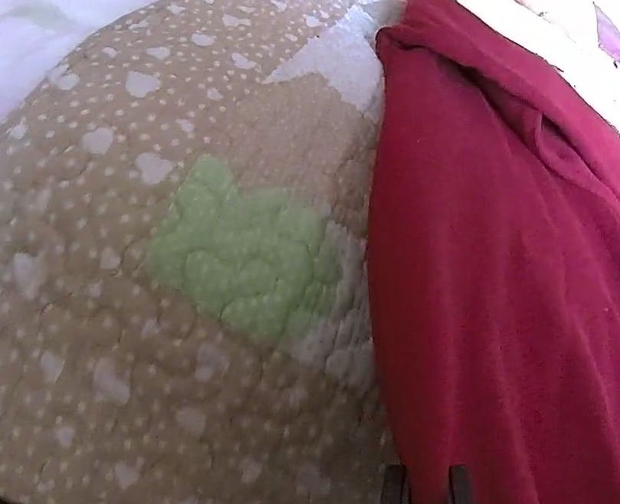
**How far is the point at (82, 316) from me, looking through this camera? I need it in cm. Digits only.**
15.8

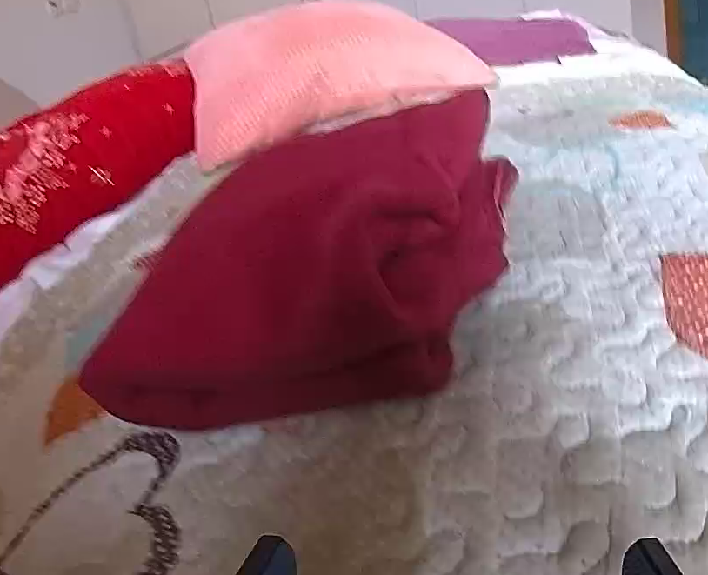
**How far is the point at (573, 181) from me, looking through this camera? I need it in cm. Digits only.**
34.8

